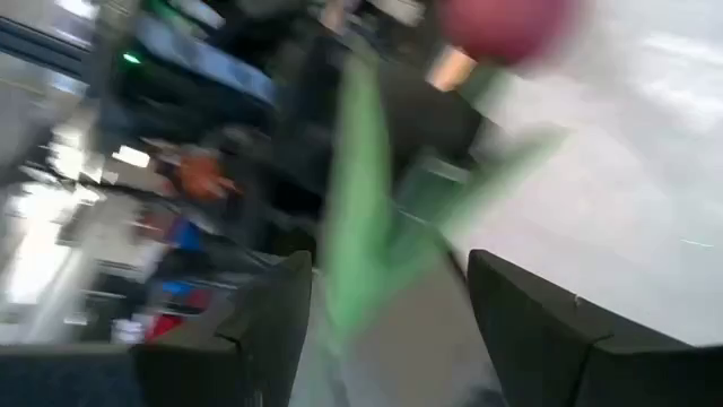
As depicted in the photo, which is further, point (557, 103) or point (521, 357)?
point (557, 103)

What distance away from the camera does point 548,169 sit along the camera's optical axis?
463 millimetres

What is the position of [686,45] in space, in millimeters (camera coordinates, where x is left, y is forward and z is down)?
(-330, 367, -158)

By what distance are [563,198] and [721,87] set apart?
6.66 inches

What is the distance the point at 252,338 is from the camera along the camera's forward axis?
5.9cm

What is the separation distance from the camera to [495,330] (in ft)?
0.305

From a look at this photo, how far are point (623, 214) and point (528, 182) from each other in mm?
125

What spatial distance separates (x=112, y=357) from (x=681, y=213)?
44.2 cm

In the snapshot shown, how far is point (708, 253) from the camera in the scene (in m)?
0.313

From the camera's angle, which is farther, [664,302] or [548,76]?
[548,76]

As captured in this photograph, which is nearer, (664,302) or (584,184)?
(664,302)

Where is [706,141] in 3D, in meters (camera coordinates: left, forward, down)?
(-0.319, 0.334, -0.055)

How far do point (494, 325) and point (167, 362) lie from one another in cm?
8.0

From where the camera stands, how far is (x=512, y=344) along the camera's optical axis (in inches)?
3.40

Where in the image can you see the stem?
(356,193)

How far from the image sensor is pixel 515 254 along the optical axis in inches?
18.69

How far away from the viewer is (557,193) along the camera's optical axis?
1.460 feet

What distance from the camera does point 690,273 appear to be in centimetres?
32.0
